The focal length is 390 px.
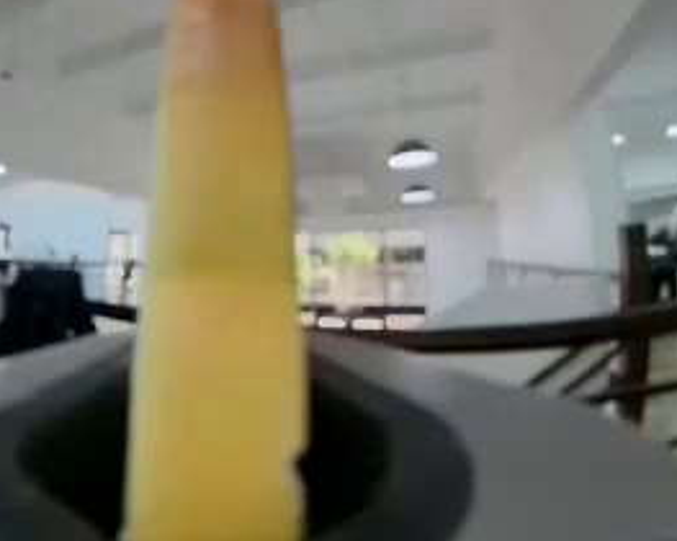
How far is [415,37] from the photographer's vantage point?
399.7 cm

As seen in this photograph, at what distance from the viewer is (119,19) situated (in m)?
2.902

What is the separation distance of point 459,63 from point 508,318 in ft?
11.159

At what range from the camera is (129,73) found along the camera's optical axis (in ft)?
12.500

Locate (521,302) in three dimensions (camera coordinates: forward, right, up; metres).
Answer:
(2.470, 1.098, -0.225)

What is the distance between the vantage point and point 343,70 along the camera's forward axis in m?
4.394

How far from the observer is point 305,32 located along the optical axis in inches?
143.88

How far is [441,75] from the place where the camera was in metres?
4.709

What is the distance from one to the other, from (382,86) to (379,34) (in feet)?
3.365

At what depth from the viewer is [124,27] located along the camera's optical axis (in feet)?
10.022

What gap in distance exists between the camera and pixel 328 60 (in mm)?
4310

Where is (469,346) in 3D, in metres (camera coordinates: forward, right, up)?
(1.133, 0.356, -0.211)
